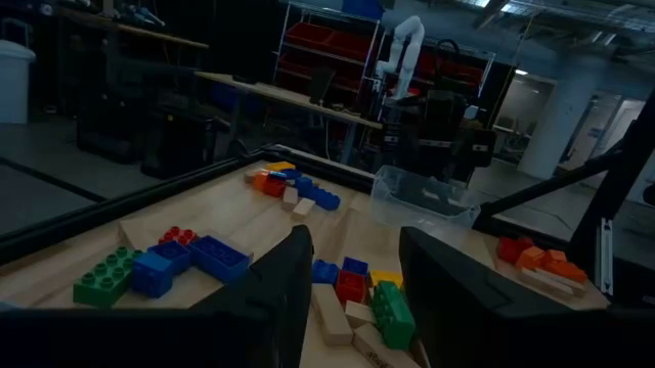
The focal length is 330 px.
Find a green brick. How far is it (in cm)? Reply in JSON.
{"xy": [100, 286], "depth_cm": 28.8}
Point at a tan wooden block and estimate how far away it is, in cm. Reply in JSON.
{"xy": [335, 327], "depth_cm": 32.0}
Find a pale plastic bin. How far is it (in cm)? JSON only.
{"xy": [16, 103], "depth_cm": 276.8}
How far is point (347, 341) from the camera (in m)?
0.318
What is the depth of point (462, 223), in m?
0.592
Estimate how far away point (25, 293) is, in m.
0.284
